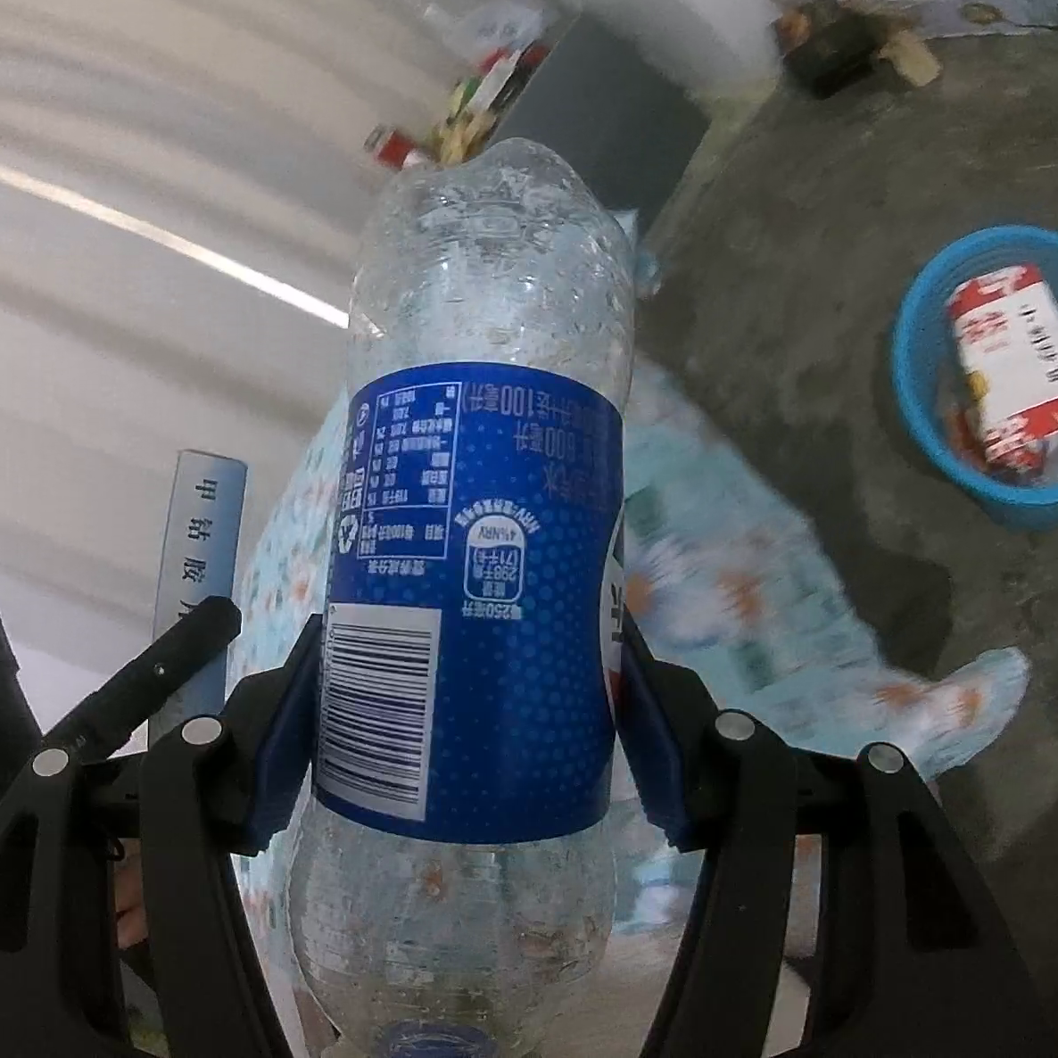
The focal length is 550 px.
> What's the blue label at column 476, row 576's width? Roughly is fine.
About 5 centimeters across.
